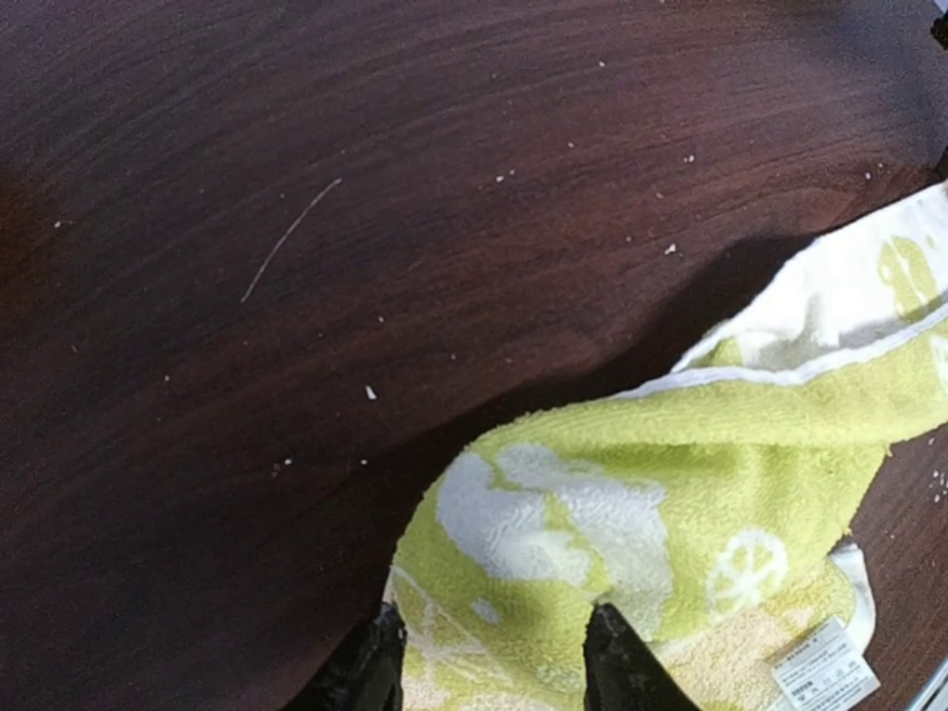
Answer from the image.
Where's the towel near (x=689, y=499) relative to you, gripper frame, all three ways? I need it in cm. Answer: right 5.2; up 0.6; forward 3.3
How far is it, along the gripper's heading, from the fingertips to the care label? I need it in cm. Just the number. Answer: 0.8
teleop check: sideways distance from claw to the care label? I need it in cm. Answer: right 11.7
